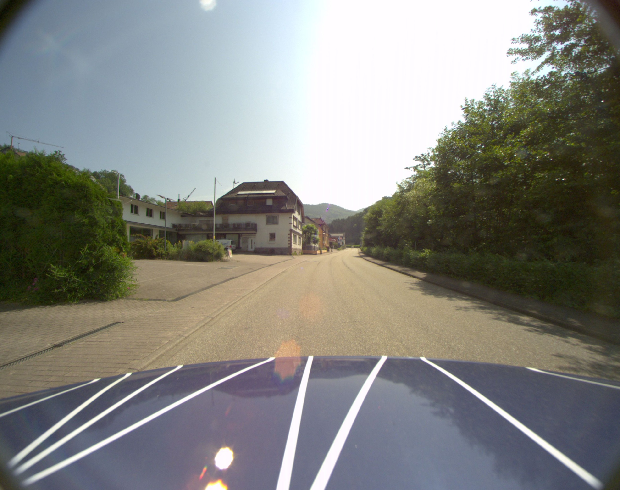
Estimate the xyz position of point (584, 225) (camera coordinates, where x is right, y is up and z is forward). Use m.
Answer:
(7.97, 0.64, 6.36)

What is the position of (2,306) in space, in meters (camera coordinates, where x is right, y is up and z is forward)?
(-7.49, -1.43, 5.28)

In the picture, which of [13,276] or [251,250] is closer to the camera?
[13,276]

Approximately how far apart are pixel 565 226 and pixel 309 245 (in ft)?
149

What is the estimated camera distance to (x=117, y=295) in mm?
5868

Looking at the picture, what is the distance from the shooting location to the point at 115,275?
604cm

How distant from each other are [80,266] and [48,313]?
1.18 metres

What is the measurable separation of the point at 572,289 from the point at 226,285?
34.5ft

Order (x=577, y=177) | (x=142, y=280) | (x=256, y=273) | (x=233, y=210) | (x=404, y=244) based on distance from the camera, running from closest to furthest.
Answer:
1. (x=577, y=177)
2. (x=142, y=280)
3. (x=256, y=273)
4. (x=404, y=244)
5. (x=233, y=210)

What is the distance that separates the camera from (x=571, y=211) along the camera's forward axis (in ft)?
24.3

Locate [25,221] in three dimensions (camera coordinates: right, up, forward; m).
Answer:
(-7.26, 0.67, 5.53)

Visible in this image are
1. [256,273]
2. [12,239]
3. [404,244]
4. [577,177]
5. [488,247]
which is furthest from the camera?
[404,244]

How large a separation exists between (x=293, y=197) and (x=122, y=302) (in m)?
30.6

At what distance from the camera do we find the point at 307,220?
2058 inches

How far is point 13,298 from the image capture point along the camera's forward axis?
5325 mm

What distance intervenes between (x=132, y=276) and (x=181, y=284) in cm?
245

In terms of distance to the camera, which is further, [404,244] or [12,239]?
[404,244]

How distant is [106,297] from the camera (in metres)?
6.04

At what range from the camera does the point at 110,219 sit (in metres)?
6.40

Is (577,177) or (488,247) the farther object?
(488,247)

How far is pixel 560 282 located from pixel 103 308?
11371 millimetres

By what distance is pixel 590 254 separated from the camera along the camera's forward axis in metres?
6.49

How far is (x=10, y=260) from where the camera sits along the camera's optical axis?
5.57 meters
